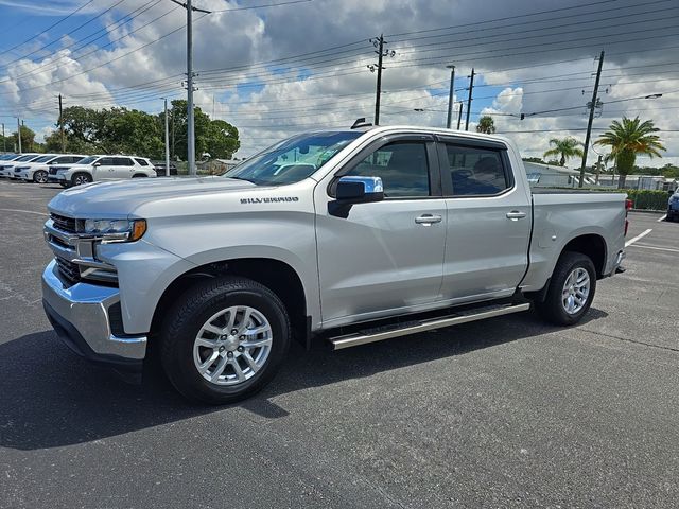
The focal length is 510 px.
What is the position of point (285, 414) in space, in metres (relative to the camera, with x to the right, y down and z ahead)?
(-0.36, 1.06, 3.37)

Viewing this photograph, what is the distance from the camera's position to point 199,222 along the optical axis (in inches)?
124

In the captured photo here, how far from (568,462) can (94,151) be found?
84.0 meters

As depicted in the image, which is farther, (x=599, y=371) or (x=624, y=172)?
(x=624, y=172)

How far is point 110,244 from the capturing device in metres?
2.98

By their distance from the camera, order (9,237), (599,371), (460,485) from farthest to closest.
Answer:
1. (9,237)
2. (599,371)
3. (460,485)

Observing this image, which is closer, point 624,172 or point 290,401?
point 290,401

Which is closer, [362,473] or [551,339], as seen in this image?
[362,473]

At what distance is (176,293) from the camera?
3.37 m

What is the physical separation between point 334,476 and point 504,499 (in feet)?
2.86

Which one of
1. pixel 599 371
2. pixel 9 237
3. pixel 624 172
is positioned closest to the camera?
pixel 599 371

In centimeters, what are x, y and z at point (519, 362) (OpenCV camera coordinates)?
(157, 94, 441)

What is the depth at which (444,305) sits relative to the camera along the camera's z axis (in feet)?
14.5

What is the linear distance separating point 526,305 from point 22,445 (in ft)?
13.9

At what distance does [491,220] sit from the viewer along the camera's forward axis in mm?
4516

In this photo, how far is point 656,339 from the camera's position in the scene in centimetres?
515

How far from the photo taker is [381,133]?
4012 millimetres

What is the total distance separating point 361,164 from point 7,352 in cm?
326

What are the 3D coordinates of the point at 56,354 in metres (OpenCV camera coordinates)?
(-2.31, 0.82, 4.14)

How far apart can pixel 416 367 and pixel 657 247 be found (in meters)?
10.7

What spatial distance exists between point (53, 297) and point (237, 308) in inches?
47.3

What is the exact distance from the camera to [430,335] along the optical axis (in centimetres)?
502

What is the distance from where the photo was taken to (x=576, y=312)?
552cm
